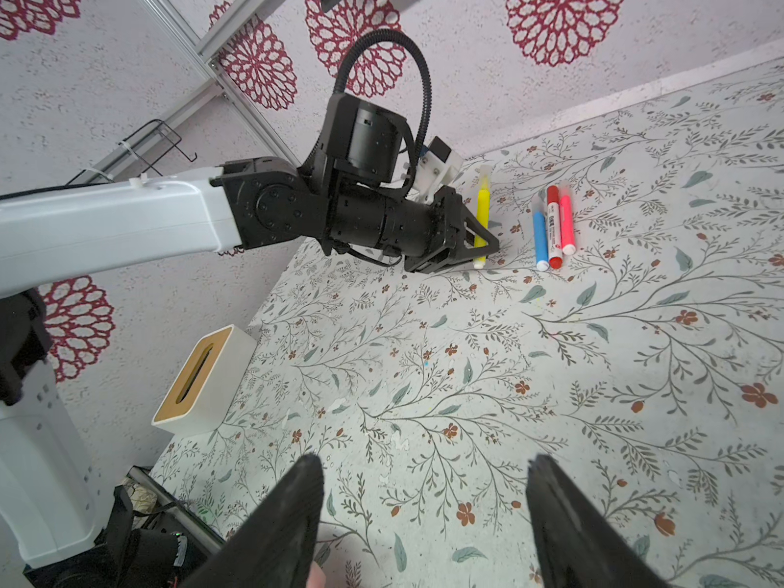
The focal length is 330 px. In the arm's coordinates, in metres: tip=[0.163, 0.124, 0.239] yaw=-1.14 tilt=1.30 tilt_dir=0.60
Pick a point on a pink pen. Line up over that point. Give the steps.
Pink pen: pixel (568, 237)
Going straight down, the gripper lands at: (589, 570)
Offset right in the picture: about 0.080 m (measured in the arm's xy plane; from this camera angle, the point appears left of the landing spot)
Offset up in the picture: about 0.300 m
Picture right, in the arm's axes = (cos(yaw), sin(yaw)) = (cos(-1.14), sin(-1.14)) = (0.418, -0.909)
Picture up, in the arm's axes = (-sin(yaw), cos(yaw)) = (0.909, 0.418)
Move = offset right * picture right + offset up * picture up = 0.080 * (0.418, -0.909) + 0.300 * (0.909, 0.418) = (0.306, 0.053) m
New position = tip + move = (0.163, 0.124) + (0.306, 0.053) = (0.469, 0.177) m
Length of the move = sqrt(0.306^2 + 0.053^2) = 0.311 m
Lined up already (within 0.02 m)? 0.311 >= 0.02, so no
